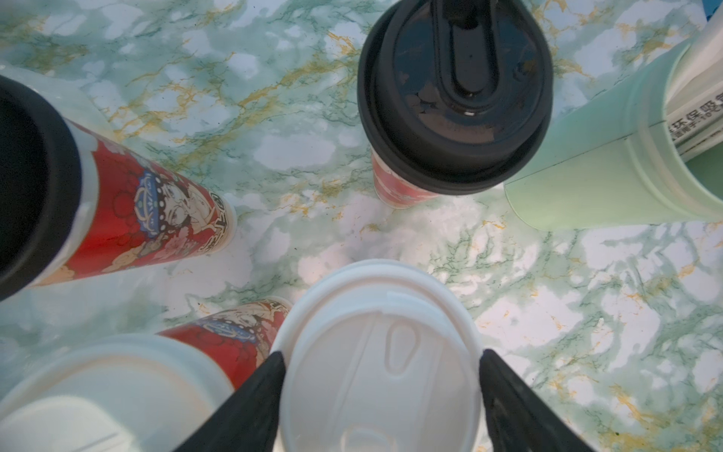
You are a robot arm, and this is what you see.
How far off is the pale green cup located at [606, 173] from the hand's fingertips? 7.9 inches
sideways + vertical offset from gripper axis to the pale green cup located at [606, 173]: 6.4 inches right, 1.4 inches up
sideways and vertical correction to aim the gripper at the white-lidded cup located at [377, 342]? 0.0 inches right, 0.6 inches up
